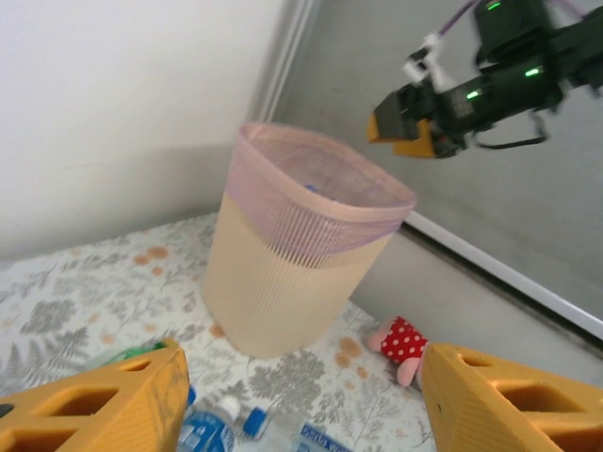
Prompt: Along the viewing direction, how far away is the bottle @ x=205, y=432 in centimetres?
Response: 39.0

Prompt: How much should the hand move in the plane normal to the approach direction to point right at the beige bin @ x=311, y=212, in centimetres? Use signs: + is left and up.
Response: [-1.1, -10.1]

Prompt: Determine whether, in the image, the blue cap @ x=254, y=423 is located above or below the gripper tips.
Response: below

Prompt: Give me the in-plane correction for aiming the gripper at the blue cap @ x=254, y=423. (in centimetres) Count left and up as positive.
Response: [+5.7, -34.0]

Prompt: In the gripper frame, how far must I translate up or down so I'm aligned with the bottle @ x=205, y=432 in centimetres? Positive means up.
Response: -29.4

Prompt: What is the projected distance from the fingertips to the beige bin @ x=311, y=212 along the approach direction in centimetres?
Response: 33.2

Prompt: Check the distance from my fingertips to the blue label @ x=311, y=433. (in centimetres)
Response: 40.9

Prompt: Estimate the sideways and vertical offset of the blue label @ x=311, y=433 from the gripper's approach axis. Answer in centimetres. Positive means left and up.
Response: [-1.2, -34.2]

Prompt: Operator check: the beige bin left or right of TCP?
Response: right

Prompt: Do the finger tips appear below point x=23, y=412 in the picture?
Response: no

